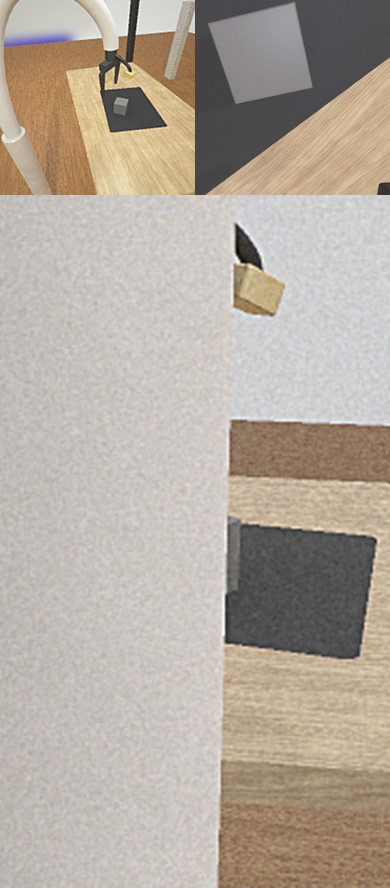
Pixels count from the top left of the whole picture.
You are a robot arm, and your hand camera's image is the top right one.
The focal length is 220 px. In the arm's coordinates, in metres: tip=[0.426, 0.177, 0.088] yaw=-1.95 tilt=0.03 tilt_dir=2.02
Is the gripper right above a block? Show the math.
Block: at (262, 52)
Spot straight below the gripper: (286, 104)
Gap right in the picture ≈ -0.014 m
Gap up in the picture ≈ 0.061 m
Picture right, in the arm's axes = (cos(yaw), sin(yaw)) = (cos(-1.95), sin(-1.95)) = (-0.370, -0.929)
Picture up, in the arm's axes = (-sin(yaw), cos(yaw)) = (0.929, -0.370)
Move = gap right × picture right + gap up × picture up = -0.014 × (-0.370, -0.929) + 0.061 × (0.929, -0.370) = (0.062, -0.010) m
Goal = tip + move = (0.426, 0.177) + (0.062, -0.010) = (0.488, 0.167) m
Length of the move = √(0.062² + (-0.010)²) = 0.063 m
Lined up (within 0.02 m)? 0.063 ≥ 0.02, so no
